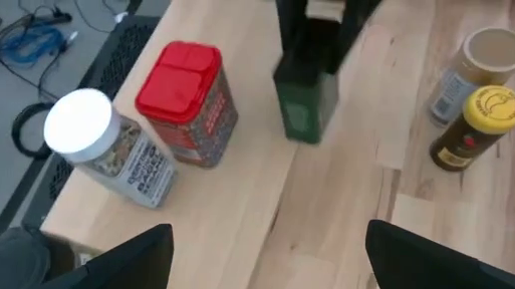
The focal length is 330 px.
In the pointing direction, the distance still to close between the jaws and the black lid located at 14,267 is 4.5 cm.
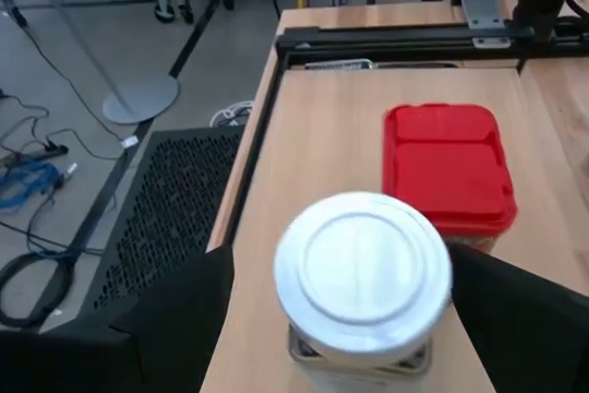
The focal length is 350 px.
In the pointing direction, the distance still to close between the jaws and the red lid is 3.3 cm.
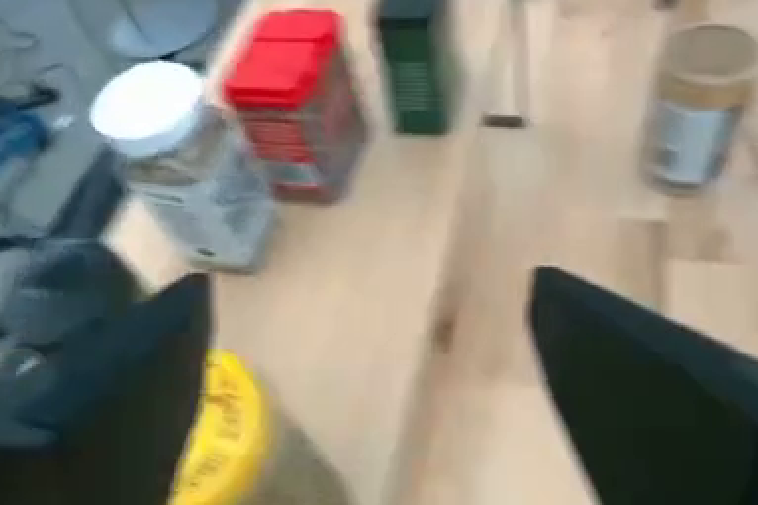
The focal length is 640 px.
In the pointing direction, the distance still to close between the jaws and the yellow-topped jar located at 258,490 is 3.5 cm.
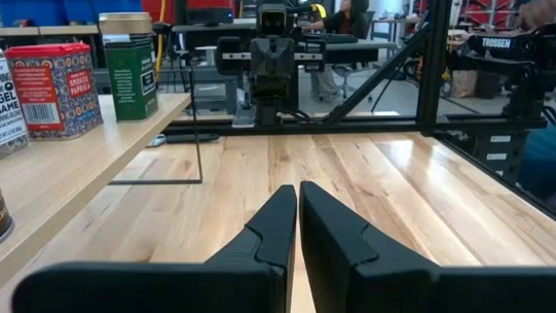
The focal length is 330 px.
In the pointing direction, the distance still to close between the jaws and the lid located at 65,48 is 20.8 cm.
